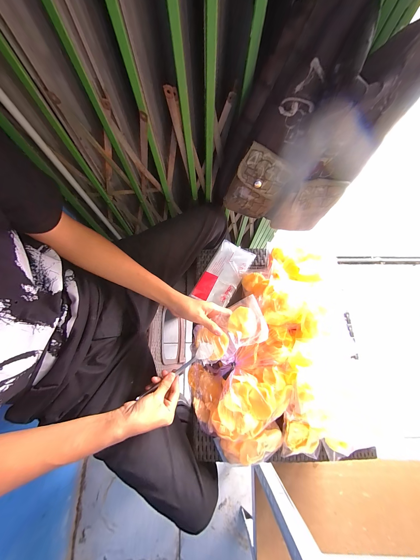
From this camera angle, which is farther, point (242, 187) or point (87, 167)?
point (87, 167)

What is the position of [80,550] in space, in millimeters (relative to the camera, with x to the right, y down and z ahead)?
(-473, 989, 724)

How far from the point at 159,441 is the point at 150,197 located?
2.106ft

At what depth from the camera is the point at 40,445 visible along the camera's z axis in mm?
285

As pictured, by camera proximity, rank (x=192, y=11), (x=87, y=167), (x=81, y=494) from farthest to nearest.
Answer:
(x=81, y=494), (x=87, y=167), (x=192, y=11)

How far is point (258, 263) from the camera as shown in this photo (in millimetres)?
616

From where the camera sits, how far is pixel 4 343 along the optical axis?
0.241 m

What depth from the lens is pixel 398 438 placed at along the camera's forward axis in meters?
0.722

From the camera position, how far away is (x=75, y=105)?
40.8 cm

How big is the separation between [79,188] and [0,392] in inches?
20.95

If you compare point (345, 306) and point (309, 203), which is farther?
point (345, 306)

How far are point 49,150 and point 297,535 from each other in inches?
36.75

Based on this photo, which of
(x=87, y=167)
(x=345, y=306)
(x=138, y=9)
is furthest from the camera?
(x=345, y=306)

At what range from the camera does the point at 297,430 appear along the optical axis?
0.449 m

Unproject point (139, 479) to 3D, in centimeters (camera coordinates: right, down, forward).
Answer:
(-13.2, 37.2, 36.9)

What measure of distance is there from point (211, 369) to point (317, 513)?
0.585m

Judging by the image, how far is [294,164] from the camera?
0.393 meters

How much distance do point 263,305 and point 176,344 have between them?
629mm

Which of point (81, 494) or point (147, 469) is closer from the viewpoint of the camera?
point (147, 469)

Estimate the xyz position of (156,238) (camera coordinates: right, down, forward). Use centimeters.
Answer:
(-14.1, -10.8, 51.6)

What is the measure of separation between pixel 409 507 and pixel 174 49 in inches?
51.20

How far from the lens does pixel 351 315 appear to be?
571mm

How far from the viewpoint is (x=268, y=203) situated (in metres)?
0.474
